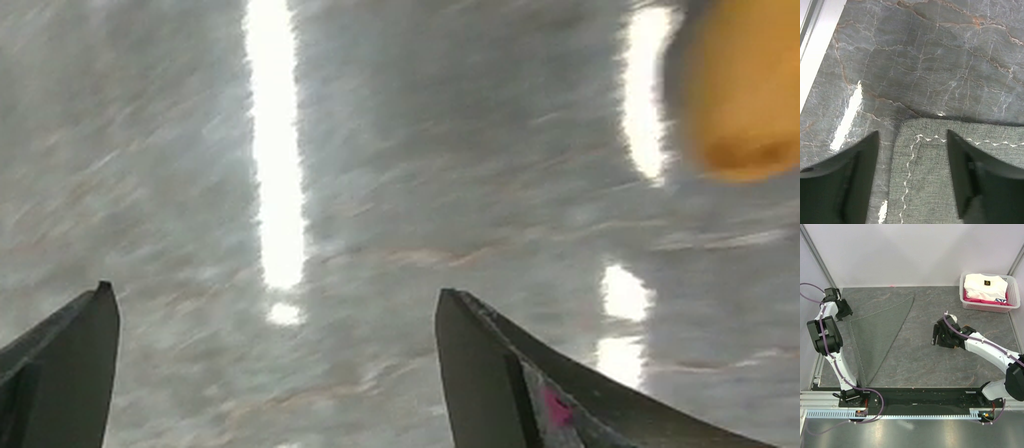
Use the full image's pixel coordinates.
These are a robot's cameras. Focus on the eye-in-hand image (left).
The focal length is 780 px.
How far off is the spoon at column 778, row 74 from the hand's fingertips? approximately 12.8cm
